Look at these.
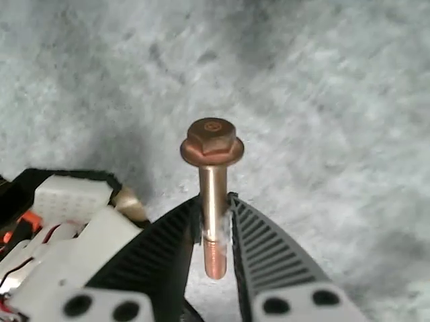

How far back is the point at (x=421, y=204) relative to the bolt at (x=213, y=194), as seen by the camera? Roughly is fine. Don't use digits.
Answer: six centimetres
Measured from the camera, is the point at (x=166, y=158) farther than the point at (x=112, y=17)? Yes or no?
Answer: yes
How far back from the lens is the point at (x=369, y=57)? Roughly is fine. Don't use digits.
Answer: fourteen centimetres
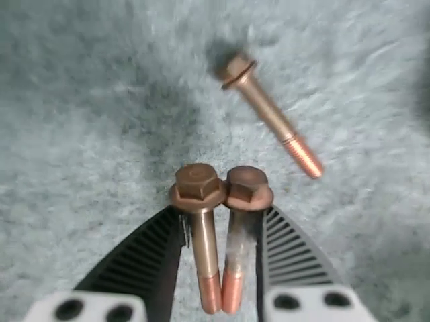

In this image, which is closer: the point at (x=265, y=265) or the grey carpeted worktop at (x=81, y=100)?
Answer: the point at (x=265, y=265)
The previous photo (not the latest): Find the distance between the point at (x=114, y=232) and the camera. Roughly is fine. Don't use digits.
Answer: twenty-two centimetres
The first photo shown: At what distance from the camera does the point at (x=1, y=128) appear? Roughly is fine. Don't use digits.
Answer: twenty-two centimetres
